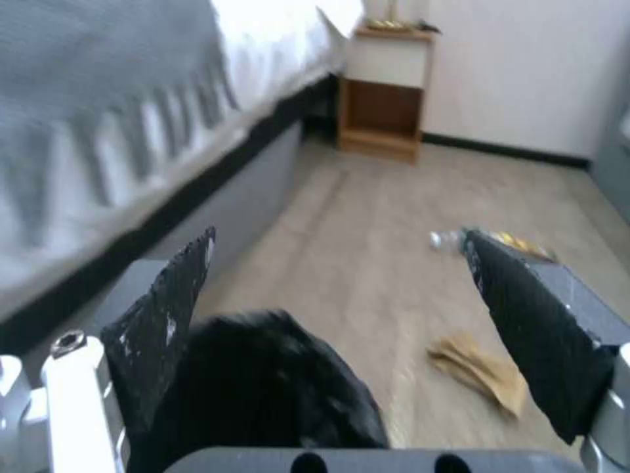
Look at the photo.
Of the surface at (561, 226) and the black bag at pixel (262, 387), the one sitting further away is the surface at (561, 226).
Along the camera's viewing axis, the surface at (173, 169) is 51.5cm out.
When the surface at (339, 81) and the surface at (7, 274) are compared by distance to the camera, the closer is the surface at (7, 274).
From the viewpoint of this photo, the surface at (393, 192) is 131.3cm away.
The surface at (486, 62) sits 157.1cm from the camera.
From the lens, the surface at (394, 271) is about 93.1cm away.
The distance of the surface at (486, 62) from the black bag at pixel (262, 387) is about 169.8cm.
